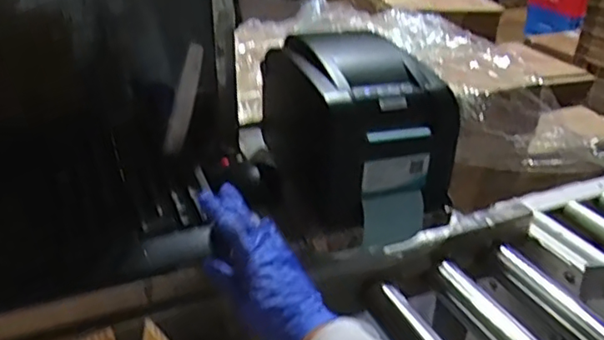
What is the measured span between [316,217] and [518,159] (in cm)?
80.7

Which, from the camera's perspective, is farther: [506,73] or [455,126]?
[506,73]

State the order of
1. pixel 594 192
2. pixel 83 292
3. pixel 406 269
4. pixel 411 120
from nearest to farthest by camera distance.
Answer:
pixel 83 292 < pixel 411 120 < pixel 406 269 < pixel 594 192

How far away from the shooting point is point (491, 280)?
854 millimetres

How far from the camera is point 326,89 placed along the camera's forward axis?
60.4cm

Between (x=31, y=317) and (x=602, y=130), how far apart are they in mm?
1376

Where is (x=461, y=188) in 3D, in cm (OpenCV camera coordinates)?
(36.5, 4.3, 138.4)

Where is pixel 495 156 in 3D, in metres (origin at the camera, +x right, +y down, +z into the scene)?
(0.418, -0.030, 1.310)

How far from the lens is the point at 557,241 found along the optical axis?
0.869 metres

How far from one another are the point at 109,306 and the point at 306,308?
0.580 feet

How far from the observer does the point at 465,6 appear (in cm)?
192.7

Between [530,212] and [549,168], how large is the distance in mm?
569

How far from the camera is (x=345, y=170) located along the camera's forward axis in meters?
0.611

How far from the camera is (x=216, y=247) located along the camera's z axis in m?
0.578

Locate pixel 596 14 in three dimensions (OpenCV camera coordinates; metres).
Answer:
(1.167, -0.617, 2.402)

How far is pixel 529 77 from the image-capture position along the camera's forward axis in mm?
1282

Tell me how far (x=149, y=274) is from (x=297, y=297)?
0.140 metres

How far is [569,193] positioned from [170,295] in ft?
2.372

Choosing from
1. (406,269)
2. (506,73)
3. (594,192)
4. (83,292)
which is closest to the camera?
(83,292)

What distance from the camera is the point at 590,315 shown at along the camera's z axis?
0.716m

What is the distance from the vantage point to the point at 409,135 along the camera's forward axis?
61.7cm

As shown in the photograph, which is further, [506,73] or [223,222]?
[506,73]

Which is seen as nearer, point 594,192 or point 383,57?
point 383,57
